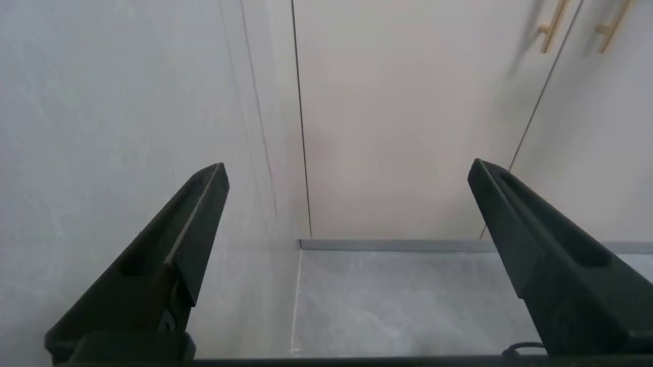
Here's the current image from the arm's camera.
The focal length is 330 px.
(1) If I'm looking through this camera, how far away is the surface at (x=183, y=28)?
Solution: About 215mm.
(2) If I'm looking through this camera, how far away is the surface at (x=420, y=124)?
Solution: About 588mm.
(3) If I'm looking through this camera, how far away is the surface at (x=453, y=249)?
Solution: About 884mm.
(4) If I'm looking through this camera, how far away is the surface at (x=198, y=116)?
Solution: About 240mm.
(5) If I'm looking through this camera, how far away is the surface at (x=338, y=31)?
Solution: About 479mm.
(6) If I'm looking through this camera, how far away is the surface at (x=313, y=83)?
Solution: About 535mm.
